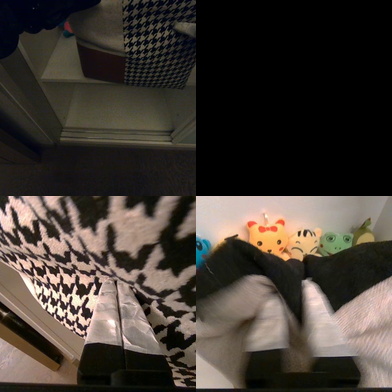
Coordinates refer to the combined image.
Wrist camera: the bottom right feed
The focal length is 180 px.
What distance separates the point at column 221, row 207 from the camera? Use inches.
The depth is 21.2 inches.
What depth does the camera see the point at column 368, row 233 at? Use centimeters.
Somewhere near 80.5 centimeters.
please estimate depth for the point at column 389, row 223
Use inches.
Roughly 32.7 inches from the viewpoint.
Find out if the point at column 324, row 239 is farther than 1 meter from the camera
Nope.
